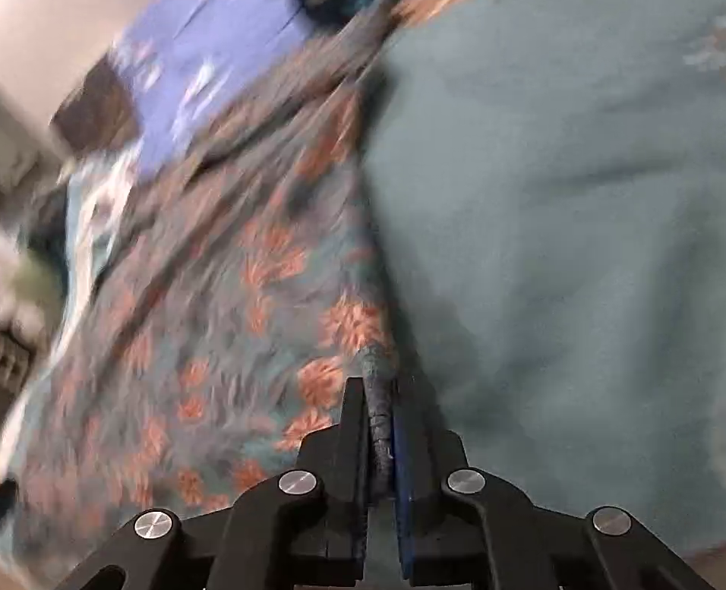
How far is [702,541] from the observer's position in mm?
79

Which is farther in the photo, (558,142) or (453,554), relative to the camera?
(558,142)

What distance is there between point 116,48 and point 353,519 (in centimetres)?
177.9

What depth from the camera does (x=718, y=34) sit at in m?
0.177

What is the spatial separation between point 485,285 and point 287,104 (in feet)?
0.987

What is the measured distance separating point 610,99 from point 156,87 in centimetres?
153.5

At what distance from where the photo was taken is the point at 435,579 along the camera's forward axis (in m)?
0.068

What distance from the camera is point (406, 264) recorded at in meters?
0.177

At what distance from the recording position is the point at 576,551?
64mm

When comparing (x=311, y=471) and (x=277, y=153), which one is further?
(x=277, y=153)

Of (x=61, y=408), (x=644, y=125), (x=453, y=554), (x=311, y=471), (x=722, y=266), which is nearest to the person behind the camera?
(x=453, y=554)

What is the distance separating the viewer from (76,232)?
1288 mm

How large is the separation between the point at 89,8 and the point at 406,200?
188.5cm

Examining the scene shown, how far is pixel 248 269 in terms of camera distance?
0.251m

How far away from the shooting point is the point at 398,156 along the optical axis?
0.226 m

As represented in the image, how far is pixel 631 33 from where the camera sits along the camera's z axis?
0.205 meters

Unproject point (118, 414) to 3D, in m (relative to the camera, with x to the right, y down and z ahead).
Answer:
(-0.159, 0.079, 0.269)

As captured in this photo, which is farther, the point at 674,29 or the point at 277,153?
the point at 277,153

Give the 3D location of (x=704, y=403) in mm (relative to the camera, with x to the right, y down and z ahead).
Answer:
(89, 30, 97)

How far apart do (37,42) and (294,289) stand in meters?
2.121

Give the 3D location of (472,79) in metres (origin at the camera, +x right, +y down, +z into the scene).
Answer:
(0.062, -0.122, 0.240)

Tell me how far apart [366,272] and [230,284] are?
10.8 cm

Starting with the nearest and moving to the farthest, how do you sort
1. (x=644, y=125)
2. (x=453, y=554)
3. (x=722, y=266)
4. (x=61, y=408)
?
(x=453, y=554) → (x=722, y=266) → (x=644, y=125) → (x=61, y=408)
